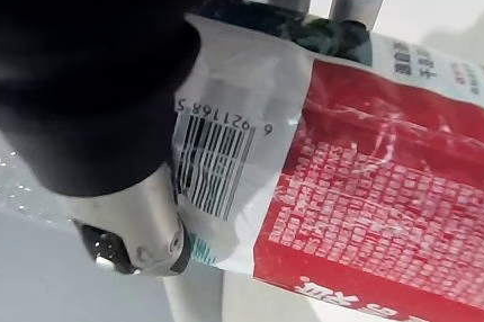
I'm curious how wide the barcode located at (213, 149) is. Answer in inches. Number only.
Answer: 0.6
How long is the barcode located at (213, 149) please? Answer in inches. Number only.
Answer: 0.9
